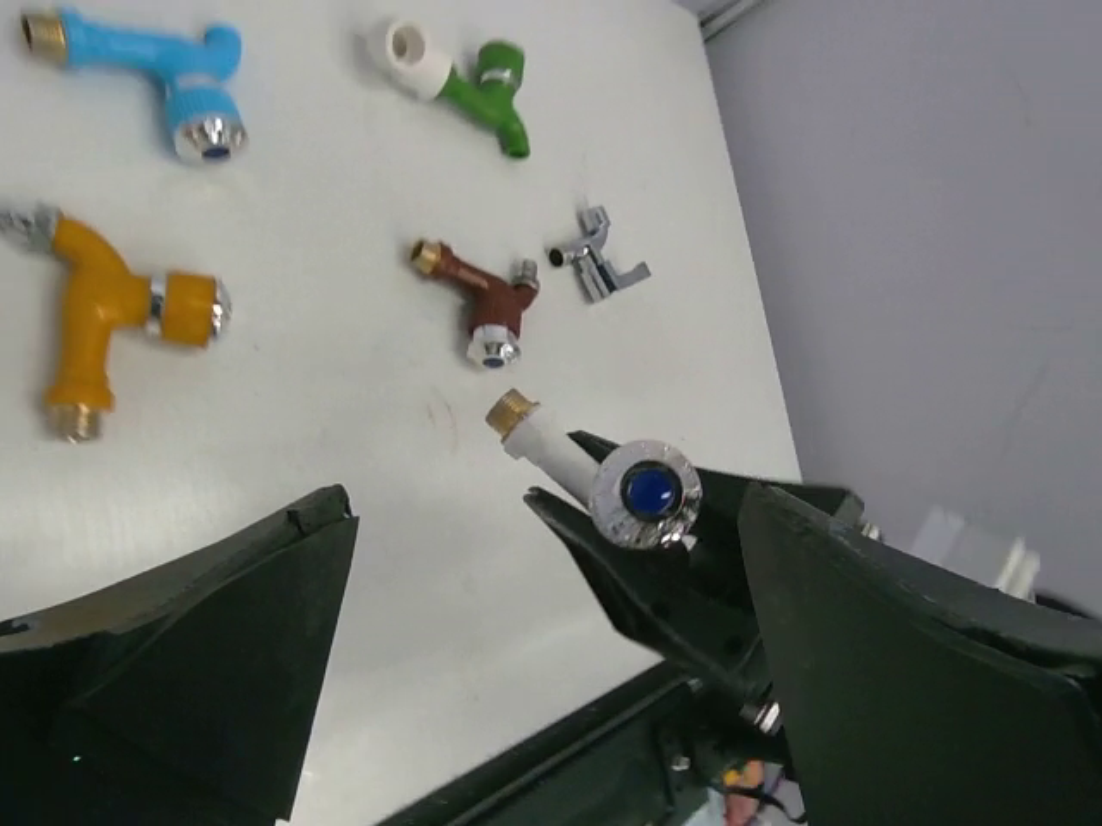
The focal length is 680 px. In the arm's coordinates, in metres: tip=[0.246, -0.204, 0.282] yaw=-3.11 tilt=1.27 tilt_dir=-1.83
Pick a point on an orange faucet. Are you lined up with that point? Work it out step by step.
Orange faucet: pixel (181, 308)
Going straight down, the gripper lands at: (188, 563)
Error right in the image ≈ -0.028 m
Error up in the image ≈ 0.120 m
Image right, in the arm's axes = (cos(yaw), sin(yaw)) = (cos(-3.11), sin(-3.11)) = (-1.000, -0.032)
Image up, in the arm's axes = (-sin(yaw), cos(yaw)) = (0.032, -1.000)
Move = error right × image right + error up × image up = -0.028 × (-1.000, -0.032) + 0.120 × (0.032, -1.000) = (0.032, -0.119) m
Goal = tip + move = (0.246, -0.204) + (0.032, -0.119) = (0.278, -0.323) m
Distance to move = √(0.032² + (-0.119)²) = 0.123 m
Lined up (within 0.02 m)? 0.123 ≥ 0.02, so no
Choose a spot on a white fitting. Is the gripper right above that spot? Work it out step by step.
White fitting: pixel (400, 47)
Going straight down, the gripper lands at: (188, 563)
Error right in the image ≈ 0.076 m
Error up in the image ≈ 0.348 m
Image right, in the arm's axes = (cos(yaw), sin(yaw)) = (cos(-3.11), sin(-3.11)) = (-1.000, -0.032)
Image up, in the arm's axes = (-sin(yaw), cos(yaw)) = (0.032, -1.000)
Move = error right × image right + error up × image up = 0.076 × (-1.000, -0.032) + 0.348 × (0.032, -1.000) = (-0.065, -0.350) m
Goal = tip + move = (0.246, -0.204) + (-0.065, -0.350) = (0.181, -0.554) m
Distance to move = √((-0.065)² + (-0.350)²) = 0.356 m
Lined up (within 0.02 m)? 0.356 ≥ 0.02, so no
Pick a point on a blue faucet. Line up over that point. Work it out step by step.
Blue faucet: pixel (193, 69)
Going straight down, the gripper lands at: (188, 563)
Error right in the image ≈ -0.041 m
Error up in the image ≈ 0.261 m
Image right, in the arm's axes = (cos(yaw), sin(yaw)) = (cos(-3.11), sin(-3.11)) = (-1.000, -0.032)
Image up, in the arm's axes = (-sin(yaw), cos(yaw)) = (0.032, -1.000)
Move = error right × image right + error up × image up = -0.041 × (-1.000, -0.032) + 0.261 × (0.032, -1.000) = (0.049, -0.260) m
Goal = tip + move = (0.246, -0.204) + (0.049, -0.260) = (0.295, -0.464) m
Distance to move = √(0.049² + (-0.260)²) = 0.265 m
Lined up before the move (within 0.02 m)? 0.265 ≥ 0.02, so no
